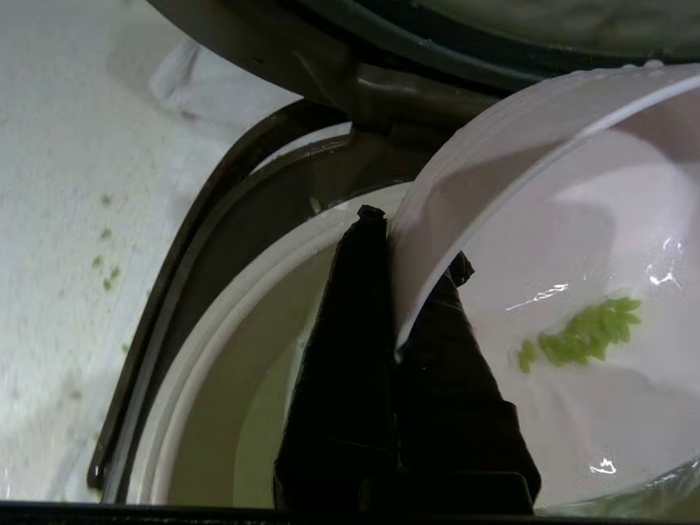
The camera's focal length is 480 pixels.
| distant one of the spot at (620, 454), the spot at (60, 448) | spot at (60, 448) |
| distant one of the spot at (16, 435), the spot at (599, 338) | spot at (16, 435) |
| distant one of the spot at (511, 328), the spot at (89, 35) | spot at (89, 35) |
